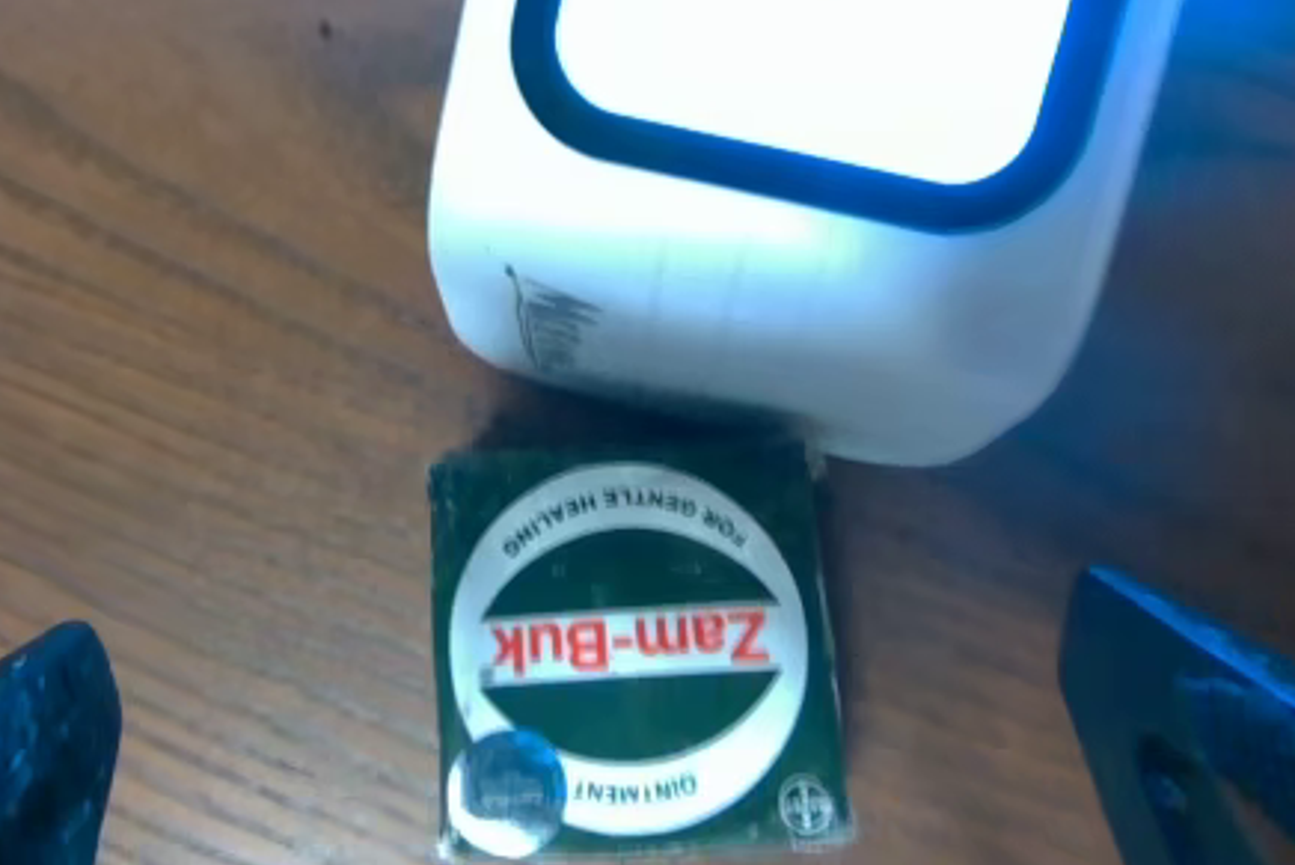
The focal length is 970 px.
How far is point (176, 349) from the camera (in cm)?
19.3
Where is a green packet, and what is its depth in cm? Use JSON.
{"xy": [637, 691], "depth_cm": 14.5}
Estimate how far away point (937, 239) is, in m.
0.118
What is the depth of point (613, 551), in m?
0.151
